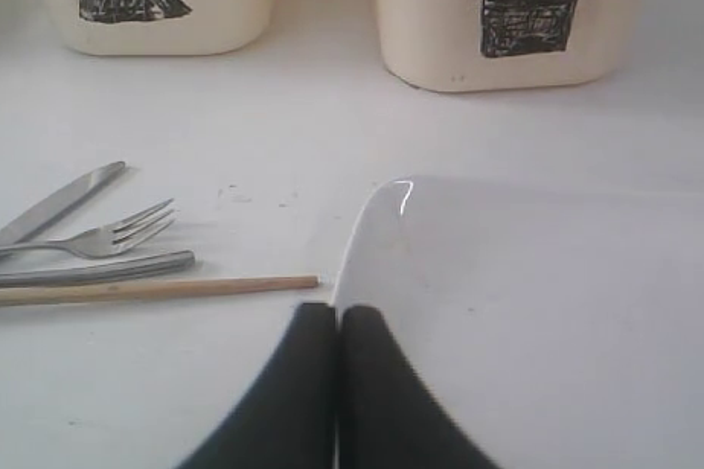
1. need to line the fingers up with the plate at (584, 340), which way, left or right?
right
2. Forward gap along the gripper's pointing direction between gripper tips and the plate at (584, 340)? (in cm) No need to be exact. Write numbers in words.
seventeen centimetres
